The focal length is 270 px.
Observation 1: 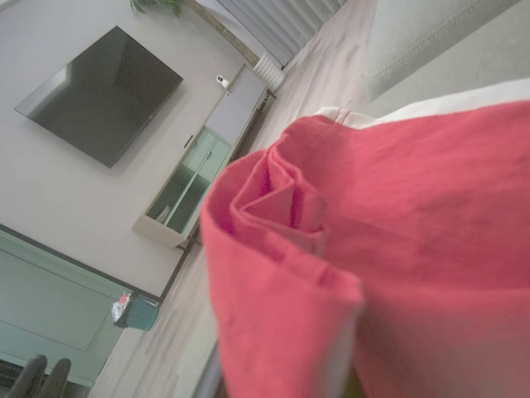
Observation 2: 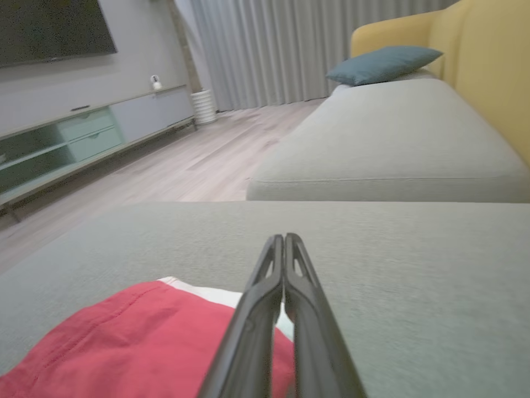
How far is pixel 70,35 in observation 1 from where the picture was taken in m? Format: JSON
{"answer_m": 2.46}
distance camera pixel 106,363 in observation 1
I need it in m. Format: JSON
{"answer_m": 2.16}
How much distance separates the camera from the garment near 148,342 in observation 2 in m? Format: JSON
{"answer_m": 0.17}
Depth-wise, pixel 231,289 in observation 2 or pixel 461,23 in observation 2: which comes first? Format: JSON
{"answer": "pixel 231,289 in observation 2"}
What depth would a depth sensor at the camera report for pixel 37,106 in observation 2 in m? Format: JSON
{"answer_m": 2.06}
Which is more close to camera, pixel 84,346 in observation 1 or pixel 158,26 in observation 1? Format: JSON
{"answer": "pixel 84,346 in observation 1"}
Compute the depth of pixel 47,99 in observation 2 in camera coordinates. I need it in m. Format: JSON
{"answer_m": 2.13}
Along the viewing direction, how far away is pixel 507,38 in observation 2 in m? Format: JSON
{"answer_m": 0.63}
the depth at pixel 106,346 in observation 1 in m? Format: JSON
{"answer_m": 2.16}
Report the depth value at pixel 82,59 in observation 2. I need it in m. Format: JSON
{"answer_m": 2.38}
